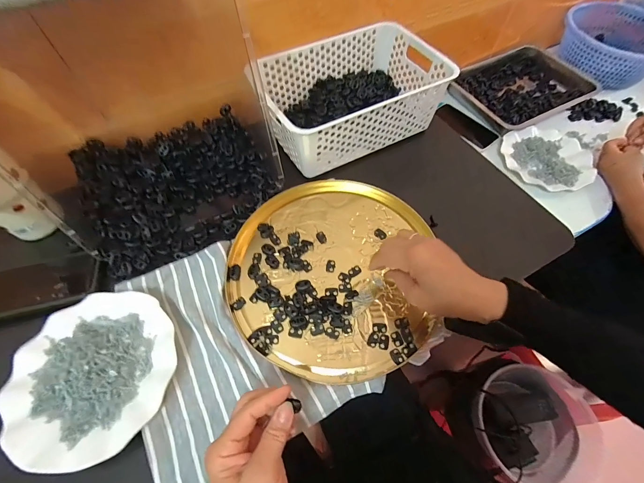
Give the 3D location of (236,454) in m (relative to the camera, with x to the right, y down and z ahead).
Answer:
(-0.073, 0.182, 0.257)

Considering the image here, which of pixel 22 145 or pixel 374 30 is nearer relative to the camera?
pixel 22 145

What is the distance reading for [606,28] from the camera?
0.917 meters

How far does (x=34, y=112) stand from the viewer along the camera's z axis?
0.430 metres

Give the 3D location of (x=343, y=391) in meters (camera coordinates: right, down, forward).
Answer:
(0.025, 0.176, 0.355)

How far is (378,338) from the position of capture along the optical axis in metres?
0.378

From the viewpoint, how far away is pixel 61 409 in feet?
1.094

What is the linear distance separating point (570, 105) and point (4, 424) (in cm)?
119.8

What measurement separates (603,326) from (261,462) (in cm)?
33.8

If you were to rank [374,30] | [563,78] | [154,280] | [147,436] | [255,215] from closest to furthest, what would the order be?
[147,436] → [154,280] → [255,215] → [374,30] → [563,78]

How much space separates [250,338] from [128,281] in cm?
19.3

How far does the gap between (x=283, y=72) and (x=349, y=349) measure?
1.583 feet

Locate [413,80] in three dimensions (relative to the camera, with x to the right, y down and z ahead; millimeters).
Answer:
(178, -314, 587)

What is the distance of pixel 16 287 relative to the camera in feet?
1.483

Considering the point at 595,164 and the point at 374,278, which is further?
the point at 595,164

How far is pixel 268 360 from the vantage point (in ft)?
1.209

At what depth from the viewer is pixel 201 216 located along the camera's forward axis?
47.8 cm

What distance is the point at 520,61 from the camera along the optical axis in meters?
0.838

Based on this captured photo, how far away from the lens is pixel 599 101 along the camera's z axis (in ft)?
2.572

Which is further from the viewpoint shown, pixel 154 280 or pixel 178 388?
pixel 154 280

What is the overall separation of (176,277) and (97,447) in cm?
20.0

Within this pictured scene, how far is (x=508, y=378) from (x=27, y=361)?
0.895 metres

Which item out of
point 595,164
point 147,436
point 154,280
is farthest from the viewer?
point 595,164
